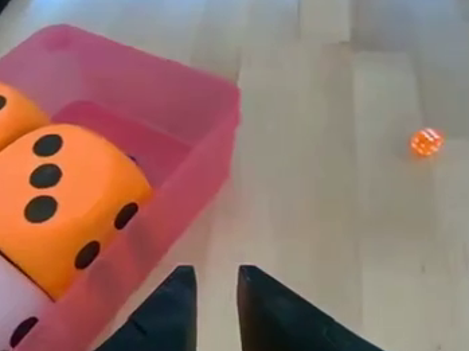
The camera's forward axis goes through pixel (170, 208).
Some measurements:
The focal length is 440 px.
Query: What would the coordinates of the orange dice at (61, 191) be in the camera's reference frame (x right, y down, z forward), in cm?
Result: (-5.6, -0.9, 22.2)
